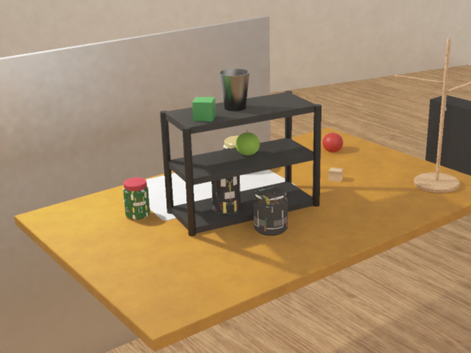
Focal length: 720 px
1. How much distance separates the camera from the jar at (136,198)? A rough figure will do.
roughly 1.9 meters
2. What is the distance between the camera and the block at (335,174)? A rough figure will do.
roughly 2.1 meters
3. Camera distance of the cube at (204,109)? A rough figure will do.
roughly 1.7 meters
4. What is the distance between the block at (335,174) and the spot at (257,168), measured point to point? A rough figure will do.
roughly 0.4 meters
5. How far does the camera sit from the spot at (291,318)? A rough figure will do.
roughly 2.9 meters
6. Given the spot at (188,212) and the spot at (199,149), return the one farther from the camera.
the spot at (199,149)
7. distance camera the can at (226,195)
A rough figure will do.
roughly 1.8 meters
